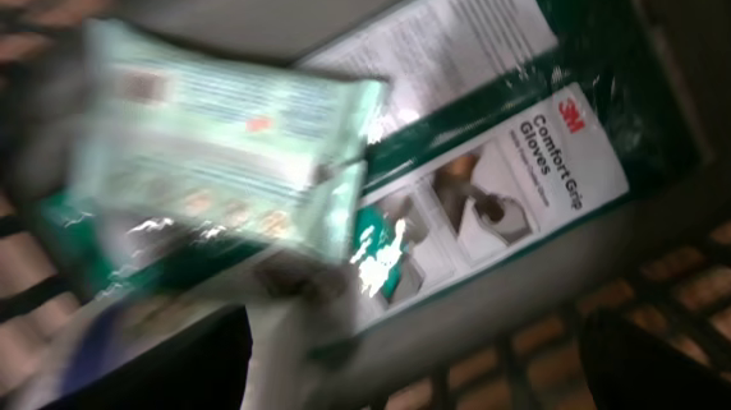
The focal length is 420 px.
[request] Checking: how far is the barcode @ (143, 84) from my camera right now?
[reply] 0.19 meters
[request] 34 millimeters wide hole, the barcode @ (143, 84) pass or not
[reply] yep
